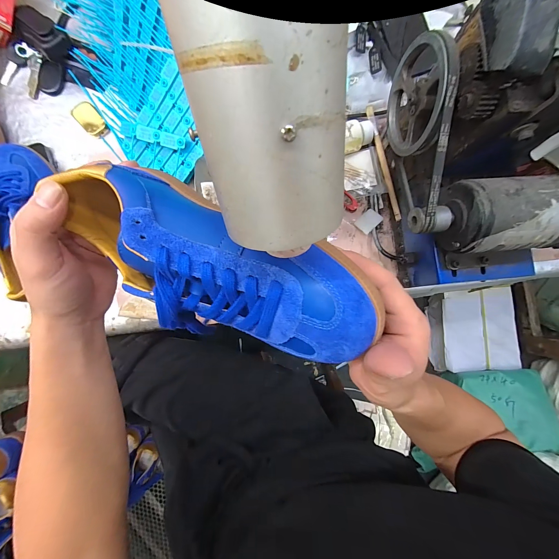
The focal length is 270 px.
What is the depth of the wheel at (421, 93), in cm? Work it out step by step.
Edges: (435, 30), (410, 155)
Real size ≈ 15.2 cm
Apparent size = √((435 − 410)² + (155 − 30)²) = 127 px
Depth = focal length × real size / apparent size = 270 × 15.2 / 127 = 32.3 cm
